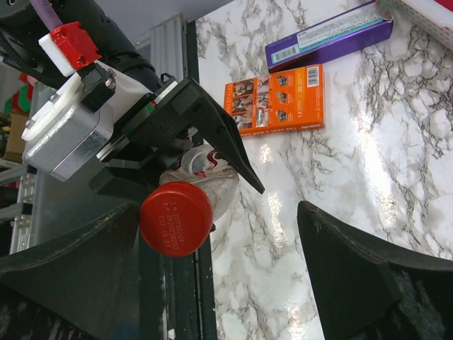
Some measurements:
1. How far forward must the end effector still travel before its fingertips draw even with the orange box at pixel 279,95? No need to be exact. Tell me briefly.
0.31 m more.
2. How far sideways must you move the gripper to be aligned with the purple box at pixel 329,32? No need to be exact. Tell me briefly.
Around 0.17 m right.
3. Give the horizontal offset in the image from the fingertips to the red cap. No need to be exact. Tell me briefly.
Just about 0.02 m left.
